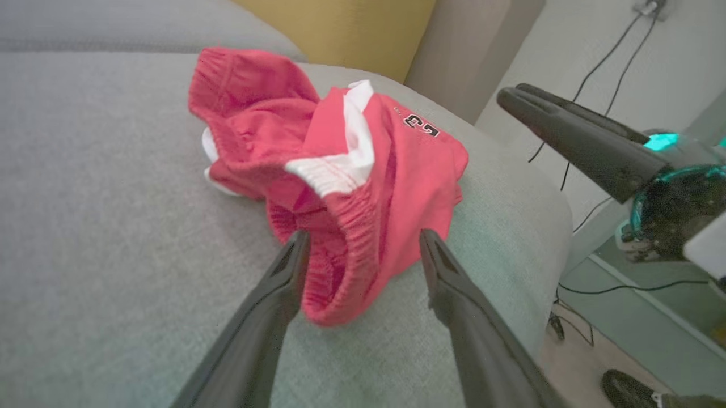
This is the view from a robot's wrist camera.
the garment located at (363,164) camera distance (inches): 4.6
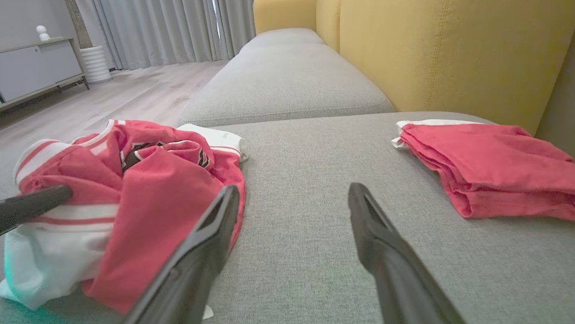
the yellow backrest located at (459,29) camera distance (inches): 20.4
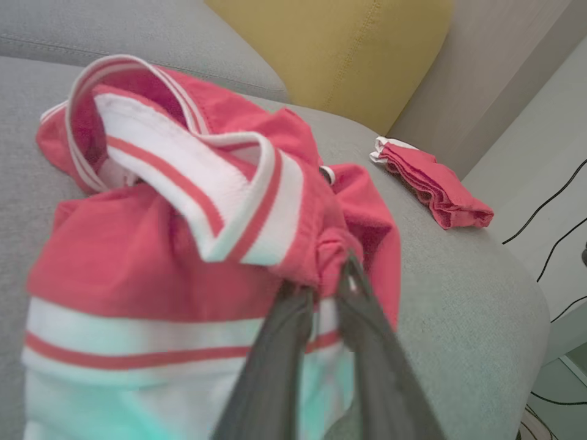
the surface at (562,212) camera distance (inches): 30.6
